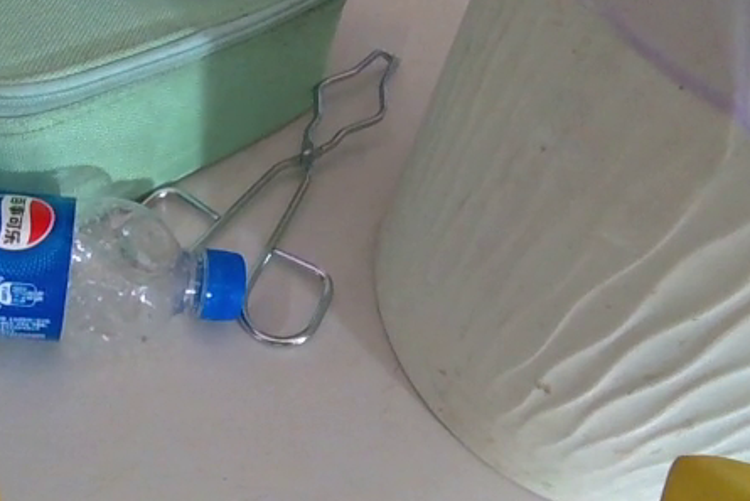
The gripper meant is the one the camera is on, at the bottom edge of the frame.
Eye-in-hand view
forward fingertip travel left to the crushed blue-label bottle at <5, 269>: 13 centimeters
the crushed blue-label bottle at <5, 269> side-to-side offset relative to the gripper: Left by 11 centimeters
